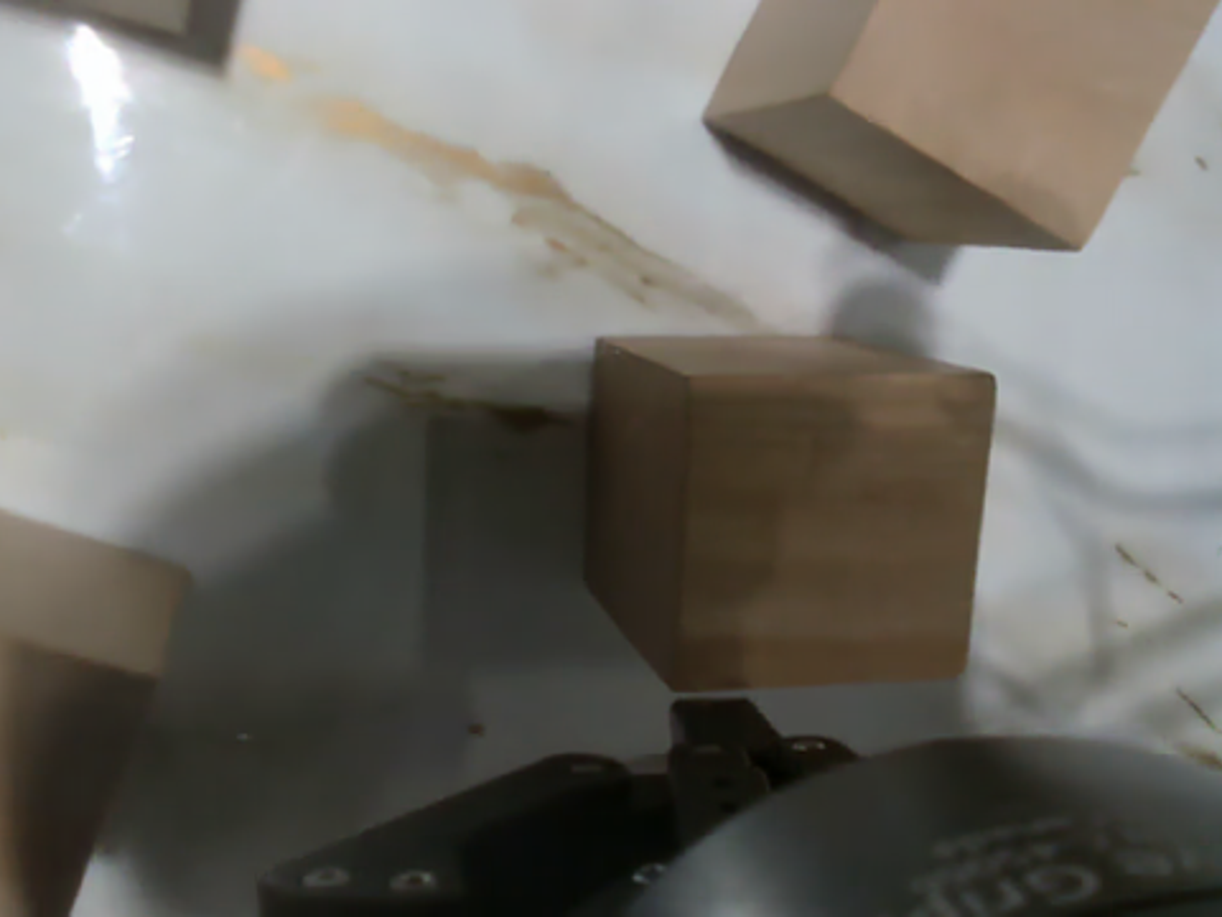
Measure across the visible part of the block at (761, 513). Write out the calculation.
Real size ≈ 8.0 cm
Edges: (589, 513), (981, 513)
Apparent size = 981 - 589 = 392 px
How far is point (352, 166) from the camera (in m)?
0.235
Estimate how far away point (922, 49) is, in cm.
19.3
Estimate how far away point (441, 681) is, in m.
0.263
